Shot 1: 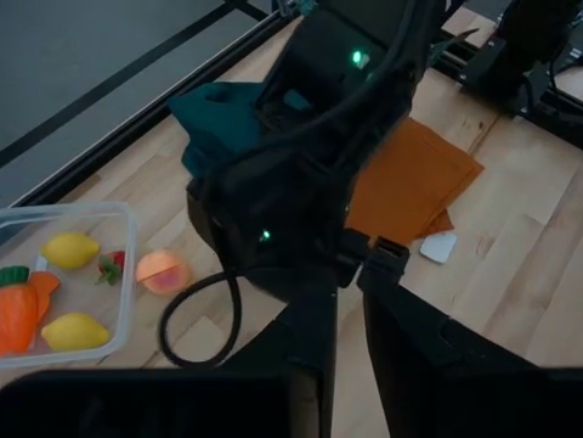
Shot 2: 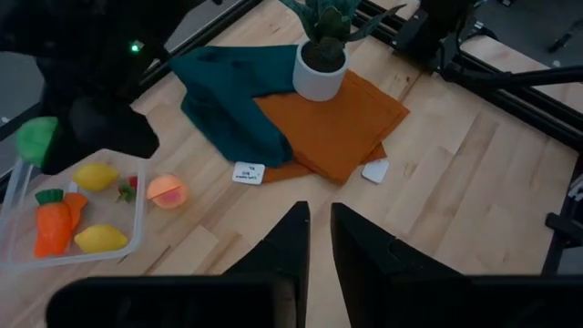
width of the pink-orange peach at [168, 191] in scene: 5.7cm
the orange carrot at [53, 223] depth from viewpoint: 40.1cm
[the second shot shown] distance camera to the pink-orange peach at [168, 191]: 42.8cm
